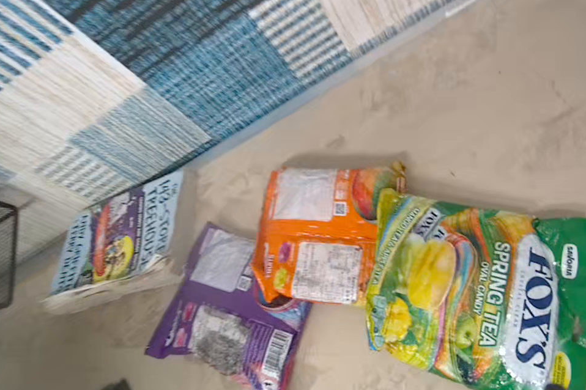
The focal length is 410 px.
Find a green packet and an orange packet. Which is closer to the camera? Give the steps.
Green packet: pixel (480, 296), depth ≈ 29.7 cm
Orange packet: pixel (317, 233), depth ≈ 38.0 cm
Comparison: 29.7 < 38.0
Answer: green packet
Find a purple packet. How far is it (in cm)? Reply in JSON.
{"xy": [215, 324], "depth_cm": 38.5}
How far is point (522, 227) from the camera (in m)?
0.31
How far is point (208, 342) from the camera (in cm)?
38.3
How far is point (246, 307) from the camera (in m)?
0.39
